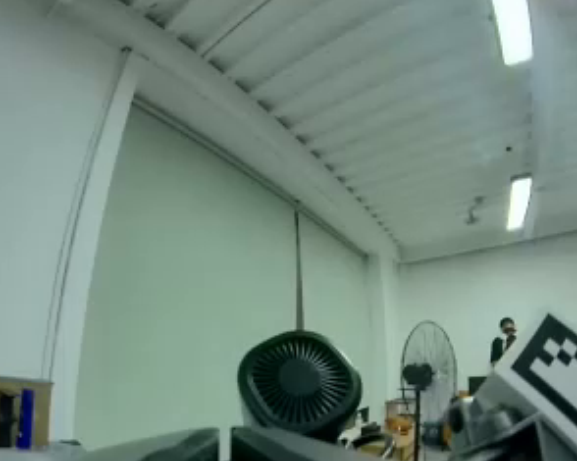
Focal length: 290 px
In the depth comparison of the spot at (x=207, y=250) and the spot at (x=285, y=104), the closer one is the spot at (x=207, y=250).
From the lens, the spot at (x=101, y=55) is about 4 feet away.
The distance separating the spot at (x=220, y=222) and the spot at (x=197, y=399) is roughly 4 feet.
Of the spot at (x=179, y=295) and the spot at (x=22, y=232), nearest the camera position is the spot at (x=22, y=232).
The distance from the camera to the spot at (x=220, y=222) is 6 feet.
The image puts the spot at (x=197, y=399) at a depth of 5 feet.
